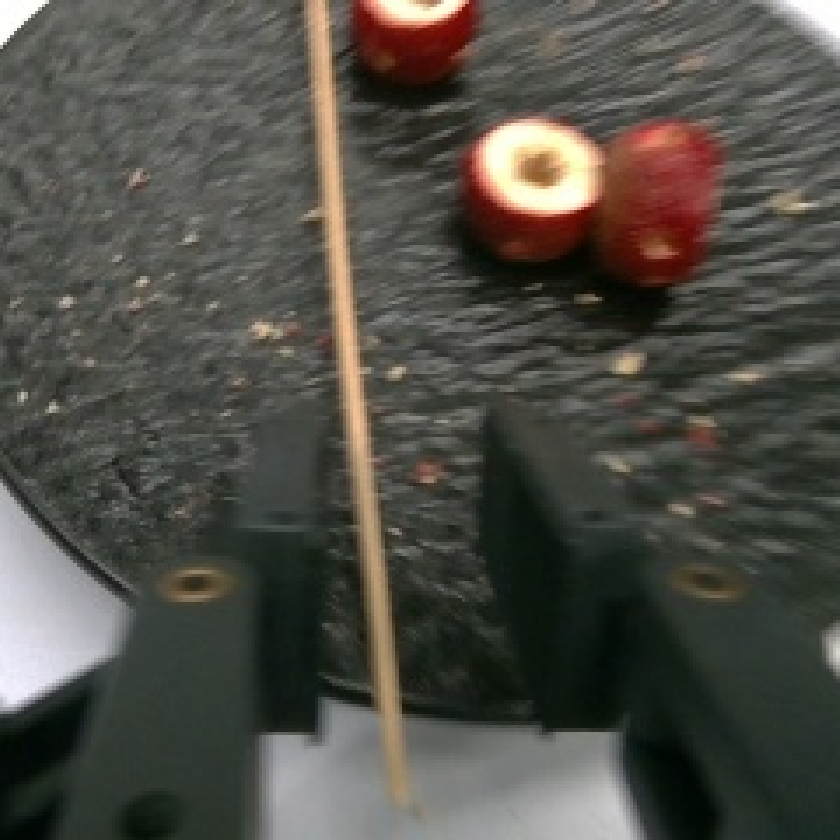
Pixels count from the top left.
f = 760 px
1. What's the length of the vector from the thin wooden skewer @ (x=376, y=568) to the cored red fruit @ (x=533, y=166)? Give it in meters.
About 0.089 m
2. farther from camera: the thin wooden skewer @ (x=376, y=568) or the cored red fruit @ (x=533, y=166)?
The cored red fruit
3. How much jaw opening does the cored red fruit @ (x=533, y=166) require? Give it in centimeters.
About 2.7 cm
